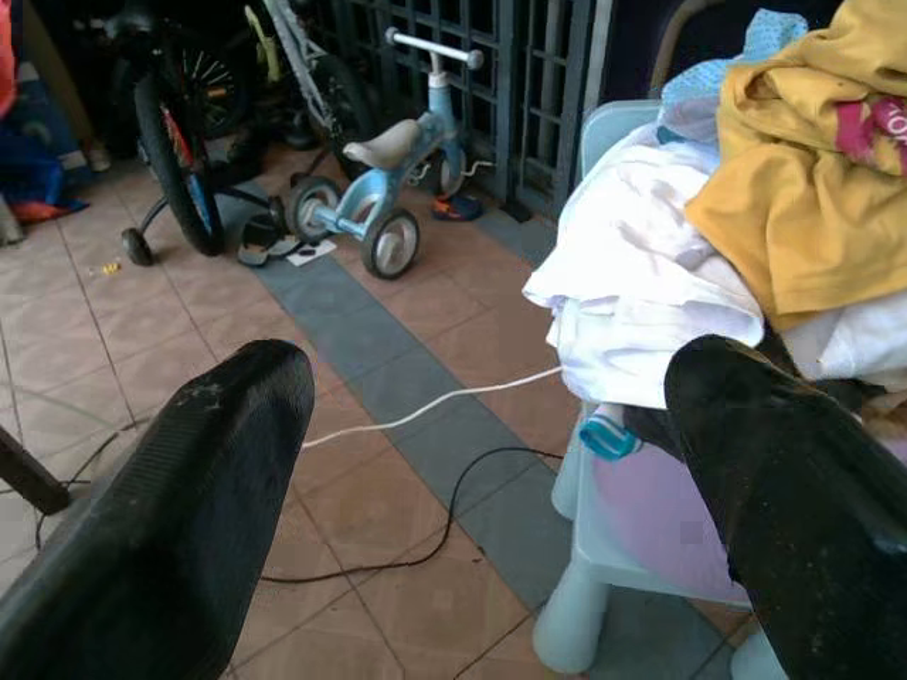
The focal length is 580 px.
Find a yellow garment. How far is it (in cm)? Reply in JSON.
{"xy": [808, 216], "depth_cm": 35.2}
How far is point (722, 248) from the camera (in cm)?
37.6
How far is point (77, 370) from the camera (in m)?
1.256
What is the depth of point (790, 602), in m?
0.071
